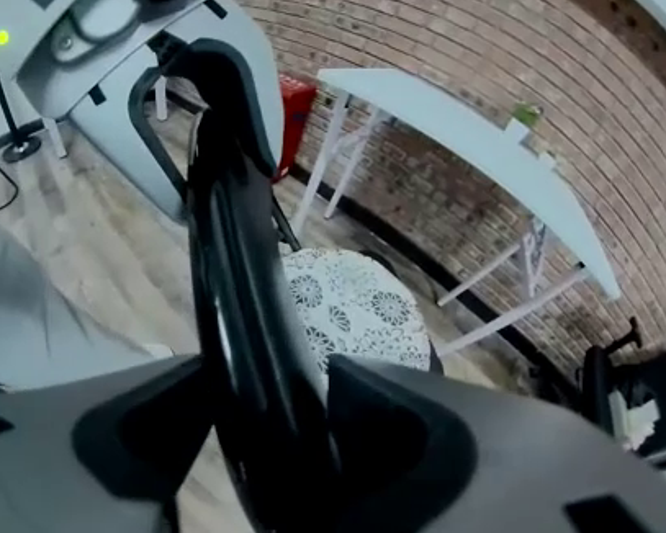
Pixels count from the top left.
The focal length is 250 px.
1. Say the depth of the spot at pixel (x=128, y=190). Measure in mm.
895
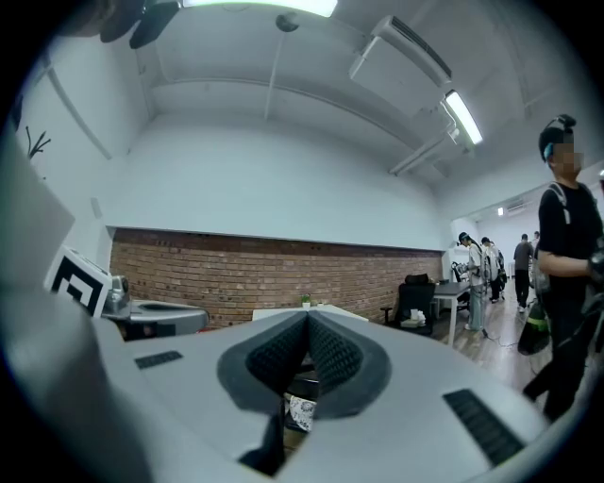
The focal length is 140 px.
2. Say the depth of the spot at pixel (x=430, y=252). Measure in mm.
2393
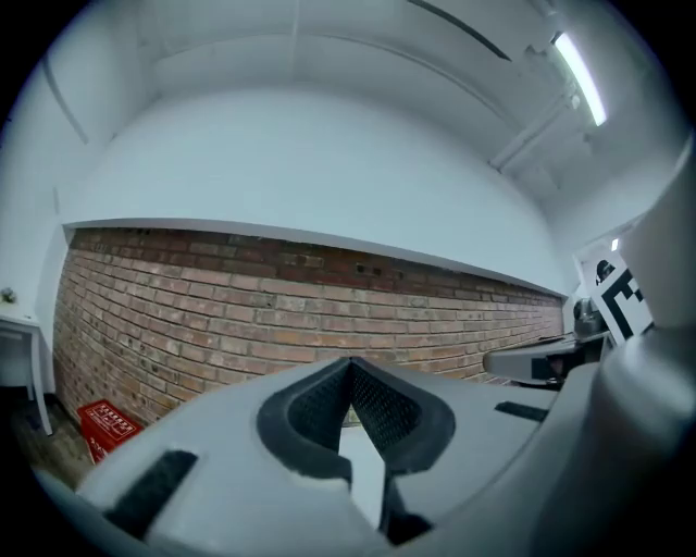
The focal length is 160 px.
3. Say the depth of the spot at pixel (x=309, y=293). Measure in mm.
608
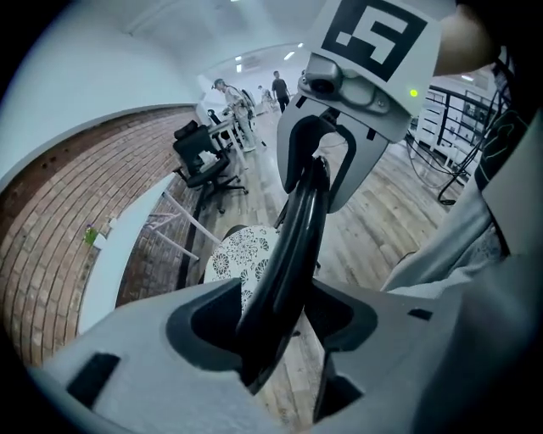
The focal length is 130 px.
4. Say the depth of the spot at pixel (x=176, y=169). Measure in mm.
1143
